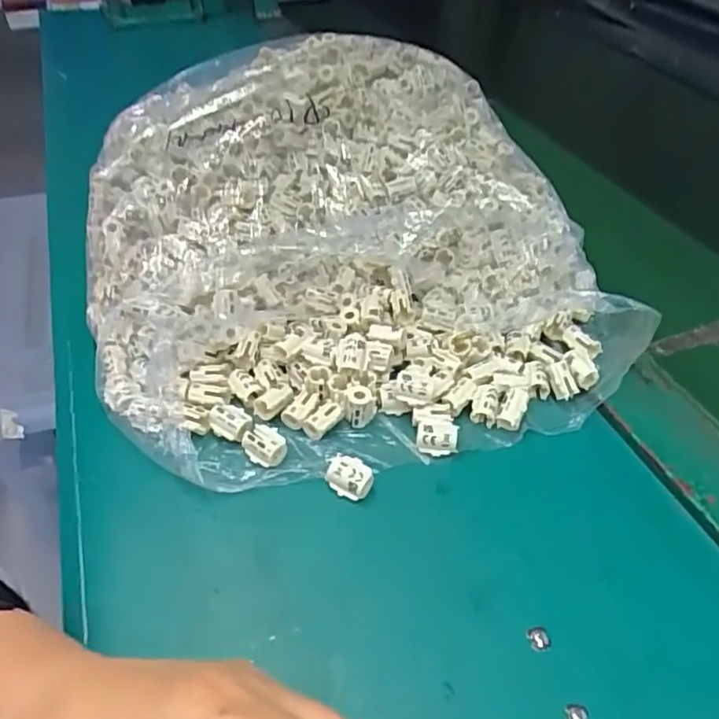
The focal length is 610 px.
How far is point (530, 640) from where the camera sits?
0.27 m

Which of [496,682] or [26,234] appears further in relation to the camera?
[26,234]

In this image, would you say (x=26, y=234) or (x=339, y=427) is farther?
(x=26, y=234)

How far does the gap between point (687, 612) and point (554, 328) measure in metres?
0.18

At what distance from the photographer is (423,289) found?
0.42 metres

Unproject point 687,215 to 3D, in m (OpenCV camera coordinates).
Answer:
(0.628, -0.277, 1.176)

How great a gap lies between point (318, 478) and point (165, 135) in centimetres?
30.7

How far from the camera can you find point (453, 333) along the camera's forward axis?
1.254 feet

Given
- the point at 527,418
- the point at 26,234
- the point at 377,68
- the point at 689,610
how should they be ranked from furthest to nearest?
the point at 26,234 → the point at 377,68 → the point at 527,418 → the point at 689,610

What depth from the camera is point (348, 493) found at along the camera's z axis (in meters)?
0.32

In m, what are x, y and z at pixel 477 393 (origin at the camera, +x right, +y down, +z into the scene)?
(0.070, 0.020, 0.361)

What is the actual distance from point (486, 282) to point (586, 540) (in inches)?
7.15

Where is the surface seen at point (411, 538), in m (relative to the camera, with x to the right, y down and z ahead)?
(0.026, 0.089, 0.305)

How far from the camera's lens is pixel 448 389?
36.4 cm

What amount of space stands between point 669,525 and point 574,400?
0.09 m

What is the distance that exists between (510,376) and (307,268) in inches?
5.91

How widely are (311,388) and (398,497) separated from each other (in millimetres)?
81

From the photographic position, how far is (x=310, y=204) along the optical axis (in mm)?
430

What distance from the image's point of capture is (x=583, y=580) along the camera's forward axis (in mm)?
293

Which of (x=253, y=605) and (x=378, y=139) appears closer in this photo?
(x=253, y=605)

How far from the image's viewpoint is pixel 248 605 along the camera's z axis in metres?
0.29

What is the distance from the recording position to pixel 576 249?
1.400 feet

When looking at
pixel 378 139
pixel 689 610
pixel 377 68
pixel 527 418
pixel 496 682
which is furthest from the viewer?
pixel 377 68
